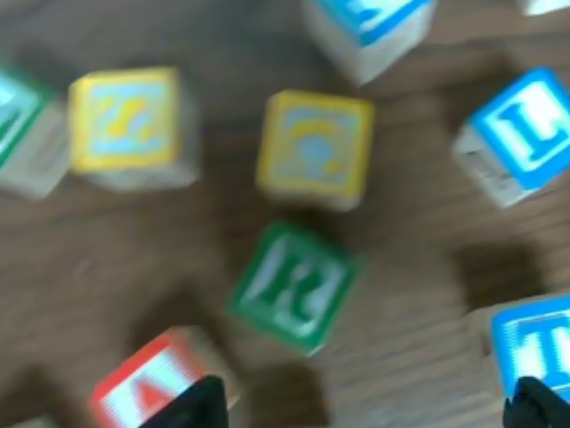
left/right distance from the fingertips to the green-topped cube at pixel (299, 277)
A rough figure will do. Answer: Left: 2 cm
Advance the TCP 15 cm along its approach direction: would it remain short of the yellow cube at pixel (317, 125)? Answer: Nope
Does the end effector need a leftward or rightward shift to align with the yellow cube at pixel (317, 125)? Answer: Left
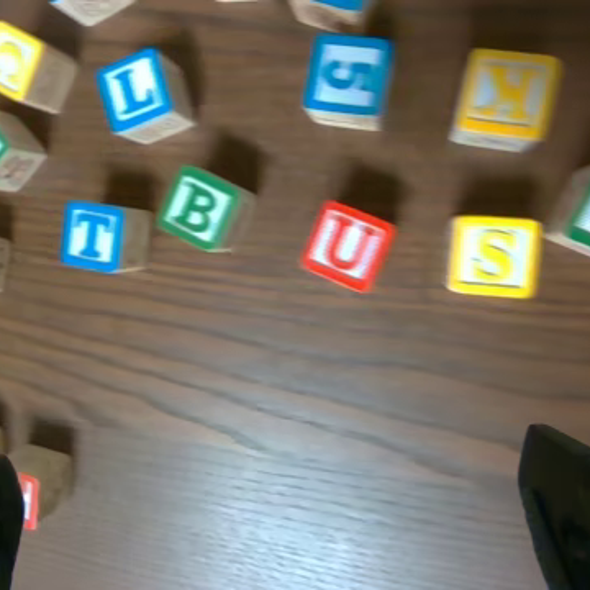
left/right distance from the fingertips to the yellow-topped end cube at pixel (495, 243)
A rough figure will do. Answer: Right: 9 cm
Advance the TCP 5.9 cm along its approach direction: would it remain short of the yellow-topped end cube at pixel (495, 243)? Answer: Yep
Does the end effector need a leftward or rightward shift to align with the green cube at pixel (208, 207)? Answer: Left
